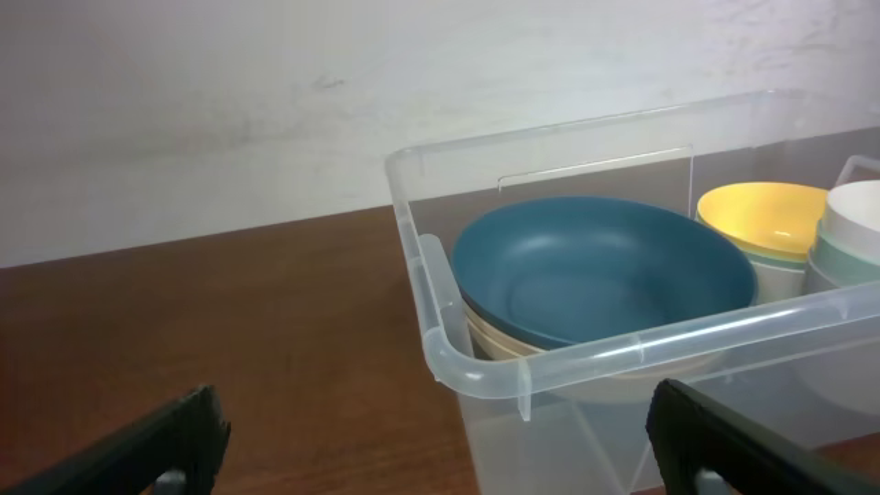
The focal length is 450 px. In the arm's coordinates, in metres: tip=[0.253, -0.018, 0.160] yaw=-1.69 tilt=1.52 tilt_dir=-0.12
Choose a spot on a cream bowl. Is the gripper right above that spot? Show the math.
Cream bowl: at (509, 345)
Going straight down, the gripper lands: below the picture
Gap right in the picture ≈ 0.030 m
Gap up in the picture ≈ 0.136 m
Picture right, in the arm's axes = (cos(yaw), sin(yaw)) = (cos(-1.69), sin(-1.69)) = (-0.119, -0.993)
Picture up, in the arm's axes = (-sin(yaw), cos(yaw)) = (0.993, -0.119)
Move = gap right · picture right + gap up · picture up = 0.030 · (-0.119, -0.993) + 0.136 · (0.993, -0.119) = (0.131, -0.046) m
Target = tip + move = (0.253, -0.018) + (0.131, -0.046) = (0.384, -0.064) m
Length of the move = √(0.131² + (-0.046)²) = 0.139 m
Lined up (within 0.02 m)? 0.139 ≥ 0.02, so no
